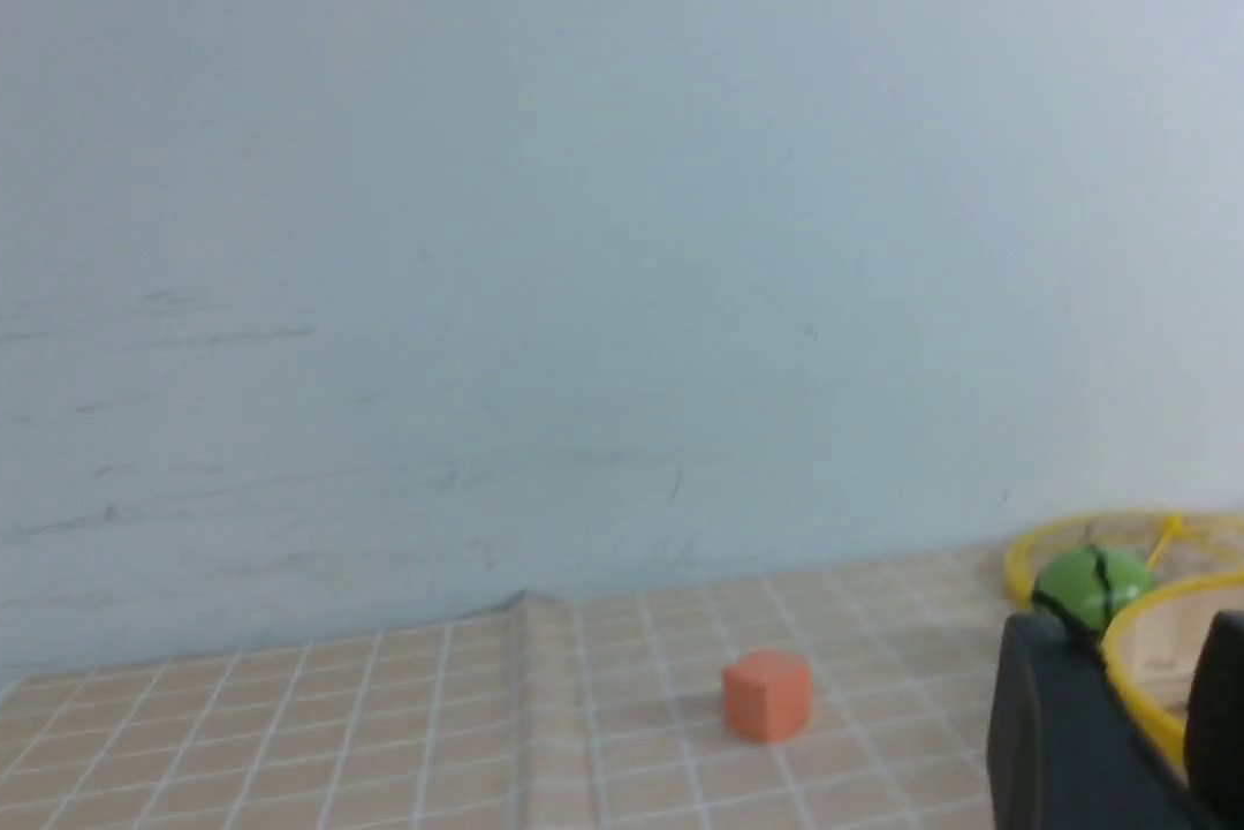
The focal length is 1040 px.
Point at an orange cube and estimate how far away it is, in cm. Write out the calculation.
Position in the image: (768, 695)
Endpoints: (722, 696), (811, 696)
Size in pixels = 811 - 722 = 89 px
True size ≈ 4.2 cm
Depth = focal length * true size / size in pixels = 1040 * 4.2 / 89 = 49.1 cm
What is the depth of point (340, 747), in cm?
50.0
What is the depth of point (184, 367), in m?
0.575
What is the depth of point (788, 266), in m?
0.629
